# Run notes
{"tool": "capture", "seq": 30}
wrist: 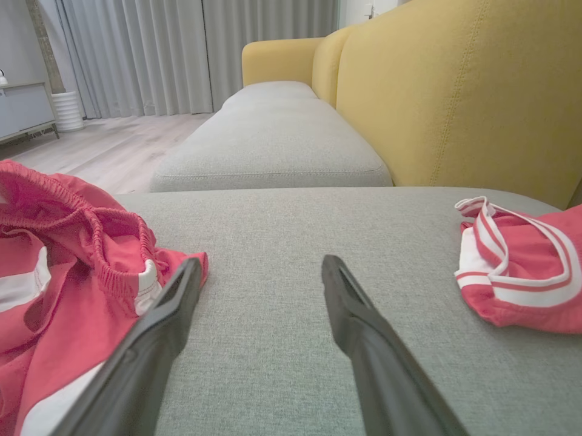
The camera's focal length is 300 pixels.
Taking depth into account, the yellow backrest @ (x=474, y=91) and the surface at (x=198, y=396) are 0.599 m apart.
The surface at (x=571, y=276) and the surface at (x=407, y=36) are 0.656 m apart.
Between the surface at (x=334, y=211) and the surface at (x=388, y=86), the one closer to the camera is the surface at (x=334, y=211).
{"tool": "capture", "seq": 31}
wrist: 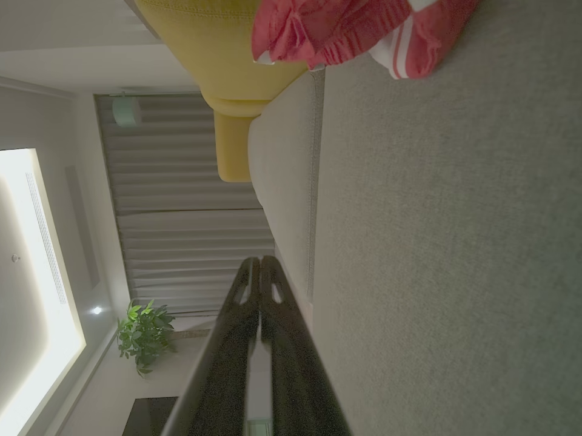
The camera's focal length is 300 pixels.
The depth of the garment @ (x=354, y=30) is 0.162 m.
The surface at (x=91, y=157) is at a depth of 3.335 m.
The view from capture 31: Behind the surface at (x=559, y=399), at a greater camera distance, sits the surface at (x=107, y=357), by 3.160 m.
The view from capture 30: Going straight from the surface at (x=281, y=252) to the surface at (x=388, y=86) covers 0.686 m.
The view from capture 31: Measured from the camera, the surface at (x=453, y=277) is 0.166 m away.
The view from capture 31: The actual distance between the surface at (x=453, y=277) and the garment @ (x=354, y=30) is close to 0.138 m.
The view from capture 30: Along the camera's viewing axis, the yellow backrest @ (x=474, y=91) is 0.533 m out.
